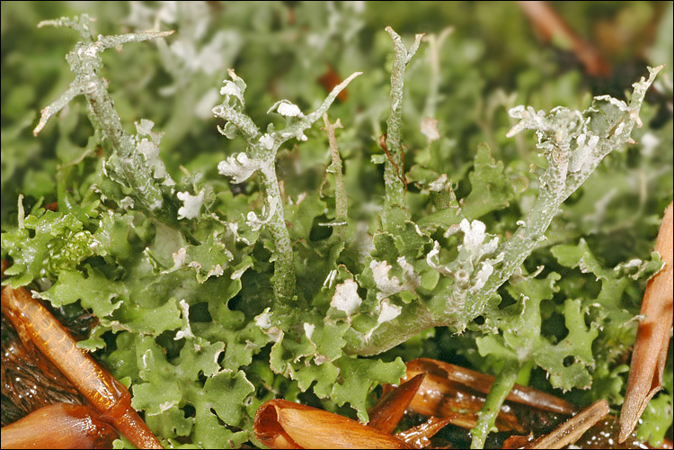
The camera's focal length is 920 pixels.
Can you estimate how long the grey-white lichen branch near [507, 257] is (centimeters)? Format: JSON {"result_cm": 1.8}
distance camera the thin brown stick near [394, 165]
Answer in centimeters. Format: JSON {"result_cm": 4.8}
